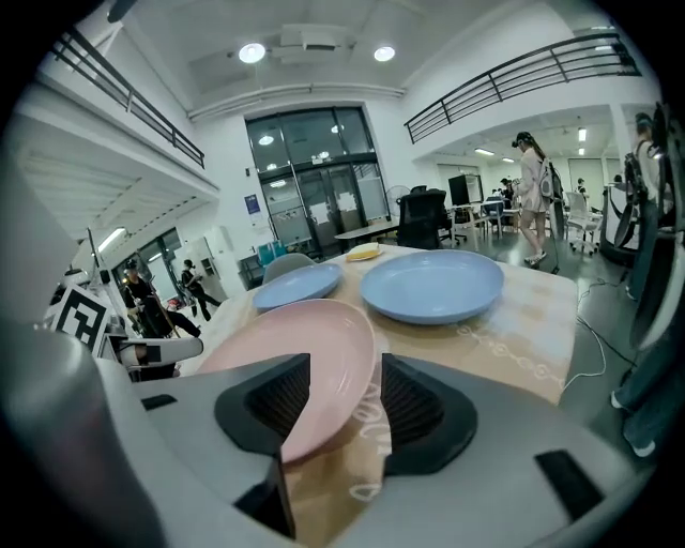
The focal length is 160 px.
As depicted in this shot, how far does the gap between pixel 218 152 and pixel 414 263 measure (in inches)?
198.60

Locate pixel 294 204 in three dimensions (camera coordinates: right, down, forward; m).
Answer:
(-1.305, -1.866, 3.947)

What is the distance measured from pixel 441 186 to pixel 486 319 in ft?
21.53

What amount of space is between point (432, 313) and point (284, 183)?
463.3cm

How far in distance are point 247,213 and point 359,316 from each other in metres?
4.25

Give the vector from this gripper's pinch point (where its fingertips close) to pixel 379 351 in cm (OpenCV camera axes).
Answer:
(4.9, 3.9, 7.9)

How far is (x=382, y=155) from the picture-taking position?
4.08 m

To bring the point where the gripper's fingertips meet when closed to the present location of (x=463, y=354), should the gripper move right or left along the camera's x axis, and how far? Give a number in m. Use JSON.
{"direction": "right", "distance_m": 0.133}

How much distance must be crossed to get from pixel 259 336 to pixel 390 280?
10.63 inches

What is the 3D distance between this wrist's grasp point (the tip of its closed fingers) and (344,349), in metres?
0.09

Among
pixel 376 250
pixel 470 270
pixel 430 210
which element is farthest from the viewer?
pixel 430 210

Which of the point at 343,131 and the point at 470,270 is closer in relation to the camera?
the point at 470,270

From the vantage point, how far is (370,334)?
0.563 feet

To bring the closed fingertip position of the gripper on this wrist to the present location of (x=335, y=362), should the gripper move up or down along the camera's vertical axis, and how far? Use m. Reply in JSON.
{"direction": "down", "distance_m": 0.049}

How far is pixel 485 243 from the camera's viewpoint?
2.35m

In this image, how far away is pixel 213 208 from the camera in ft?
10.13

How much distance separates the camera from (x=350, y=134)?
156.60 inches

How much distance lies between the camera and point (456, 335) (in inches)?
6.55

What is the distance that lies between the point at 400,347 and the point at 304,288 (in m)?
0.31

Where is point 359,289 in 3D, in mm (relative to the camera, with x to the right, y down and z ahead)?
(32, 30, 355)

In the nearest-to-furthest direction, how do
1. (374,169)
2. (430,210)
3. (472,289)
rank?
(472,289) < (430,210) < (374,169)

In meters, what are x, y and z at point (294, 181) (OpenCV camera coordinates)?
(-1.311, -2.494, 3.814)

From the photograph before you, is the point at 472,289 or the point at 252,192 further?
the point at 252,192

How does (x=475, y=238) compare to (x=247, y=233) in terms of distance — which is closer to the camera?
(x=475, y=238)

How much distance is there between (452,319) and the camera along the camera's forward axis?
162mm

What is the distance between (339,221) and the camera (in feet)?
14.48

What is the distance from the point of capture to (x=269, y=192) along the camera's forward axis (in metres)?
3.67
